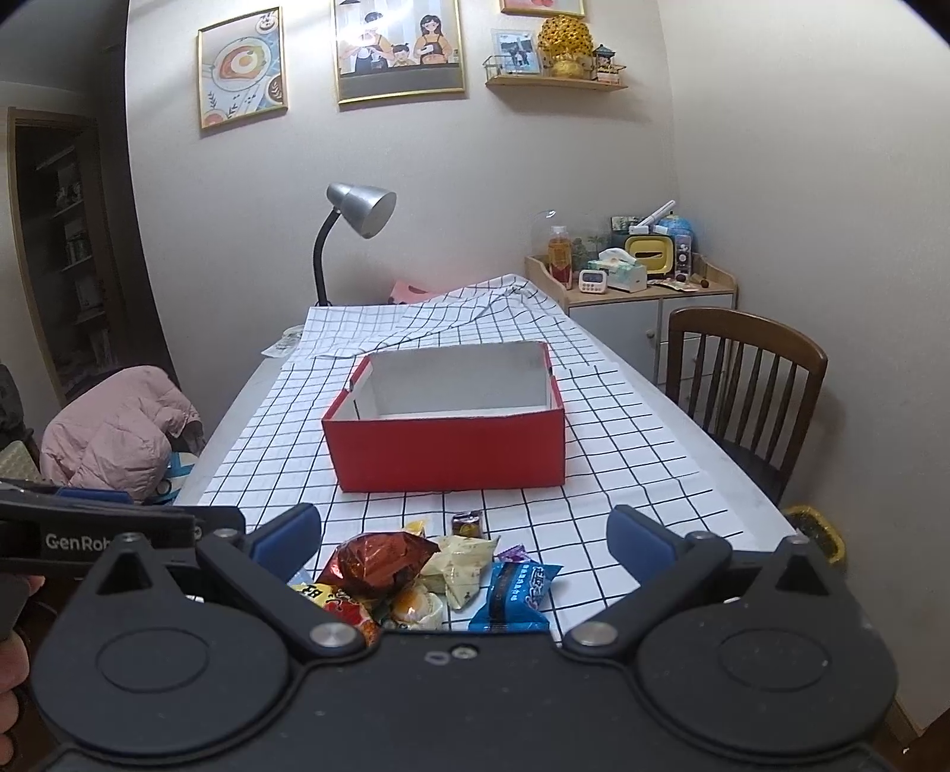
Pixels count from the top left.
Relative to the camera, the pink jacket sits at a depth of 912 mm.
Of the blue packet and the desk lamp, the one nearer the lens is the blue packet.
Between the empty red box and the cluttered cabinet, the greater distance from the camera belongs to the cluttered cabinet.
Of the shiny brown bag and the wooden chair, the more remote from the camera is the wooden chair.
